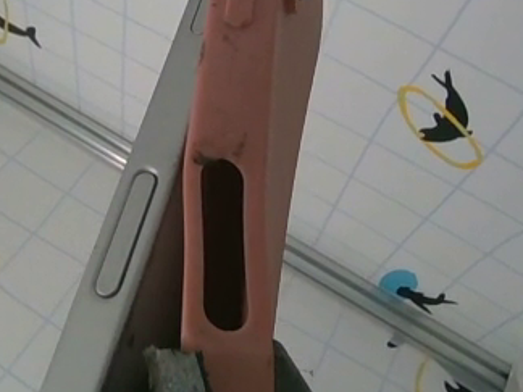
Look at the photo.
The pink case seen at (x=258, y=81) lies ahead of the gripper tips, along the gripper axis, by 12 mm.
